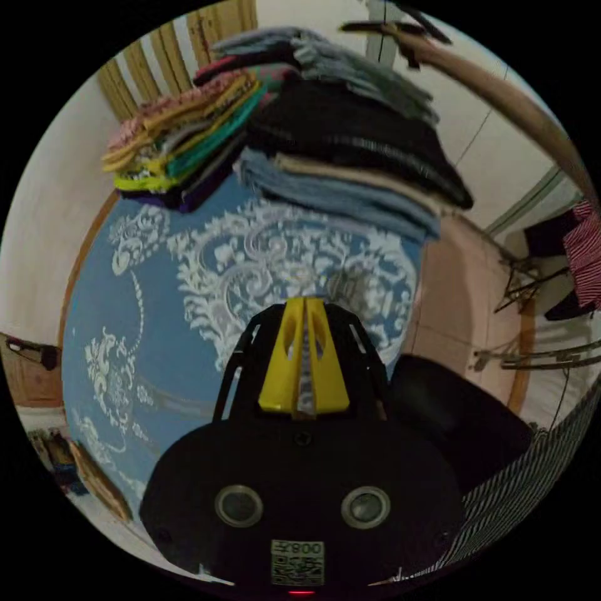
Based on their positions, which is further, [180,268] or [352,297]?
[180,268]

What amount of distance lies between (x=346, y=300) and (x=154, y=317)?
0.193m

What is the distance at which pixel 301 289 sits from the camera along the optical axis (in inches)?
5.61

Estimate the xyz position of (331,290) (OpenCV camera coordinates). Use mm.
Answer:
(24, -12, 141)

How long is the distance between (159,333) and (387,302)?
220 mm

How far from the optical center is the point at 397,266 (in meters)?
0.144

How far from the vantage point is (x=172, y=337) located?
143 millimetres

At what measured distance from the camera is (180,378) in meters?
0.137

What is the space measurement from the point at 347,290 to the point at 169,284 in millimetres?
182

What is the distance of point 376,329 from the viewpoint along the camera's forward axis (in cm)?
13.4

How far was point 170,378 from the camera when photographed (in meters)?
0.136

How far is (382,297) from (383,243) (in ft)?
0.180

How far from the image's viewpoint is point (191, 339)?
149mm

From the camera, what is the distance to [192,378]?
0.137m

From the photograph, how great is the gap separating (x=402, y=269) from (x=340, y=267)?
0.059 meters

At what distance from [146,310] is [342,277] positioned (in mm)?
208

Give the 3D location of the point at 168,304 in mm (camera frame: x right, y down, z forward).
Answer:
(-139, 0, 150)

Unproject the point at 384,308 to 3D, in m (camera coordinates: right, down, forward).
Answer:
(0.068, 0.003, 0.137)

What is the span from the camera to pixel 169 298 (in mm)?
153
